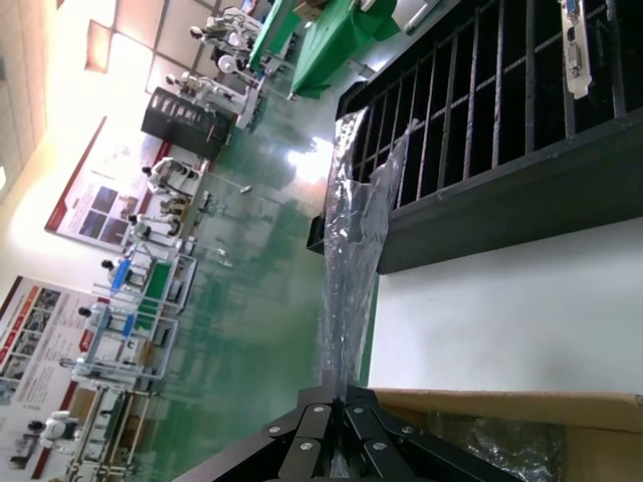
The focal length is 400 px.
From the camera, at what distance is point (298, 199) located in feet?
11.83

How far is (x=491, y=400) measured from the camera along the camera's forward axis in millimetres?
307

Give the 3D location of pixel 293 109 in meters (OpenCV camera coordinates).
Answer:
(-0.303, -1.563, 4.769)

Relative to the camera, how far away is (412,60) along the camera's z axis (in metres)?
0.63

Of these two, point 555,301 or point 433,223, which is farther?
point 433,223

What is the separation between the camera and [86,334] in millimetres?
6158

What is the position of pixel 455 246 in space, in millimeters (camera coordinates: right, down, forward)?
(191, 10, 551)

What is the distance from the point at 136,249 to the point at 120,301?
83.2 cm

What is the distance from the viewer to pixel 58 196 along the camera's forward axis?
6595 mm

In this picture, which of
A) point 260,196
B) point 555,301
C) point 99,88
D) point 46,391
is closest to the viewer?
point 555,301

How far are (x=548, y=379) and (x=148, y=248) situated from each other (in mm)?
6514

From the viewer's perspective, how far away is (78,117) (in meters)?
6.99

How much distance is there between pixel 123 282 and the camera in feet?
18.95

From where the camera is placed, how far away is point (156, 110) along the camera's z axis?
677.3 cm

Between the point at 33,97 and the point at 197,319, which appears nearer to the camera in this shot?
the point at 197,319

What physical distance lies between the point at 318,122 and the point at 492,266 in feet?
11.54

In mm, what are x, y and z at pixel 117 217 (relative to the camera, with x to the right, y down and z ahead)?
(-3519, -378, 6838)

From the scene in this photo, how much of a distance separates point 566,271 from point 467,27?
0.36 m

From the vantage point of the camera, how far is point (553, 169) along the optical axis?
36.3 cm

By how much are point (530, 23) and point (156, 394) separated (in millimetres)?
6415

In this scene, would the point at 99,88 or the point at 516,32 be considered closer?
the point at 516,32

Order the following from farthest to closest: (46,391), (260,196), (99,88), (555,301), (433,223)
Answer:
(99,88), (46,391), (260,196), (433,223), (555,301)

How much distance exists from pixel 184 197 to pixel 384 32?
355.5 cm
